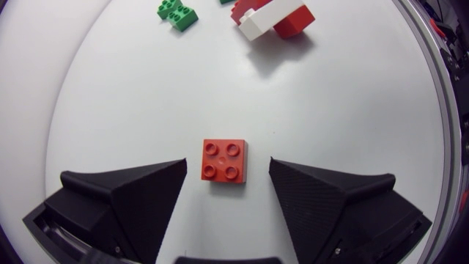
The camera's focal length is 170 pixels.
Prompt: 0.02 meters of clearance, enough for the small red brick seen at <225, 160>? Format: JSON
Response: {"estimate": false}

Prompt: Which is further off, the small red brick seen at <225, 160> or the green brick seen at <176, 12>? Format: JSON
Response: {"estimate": "green brick"}

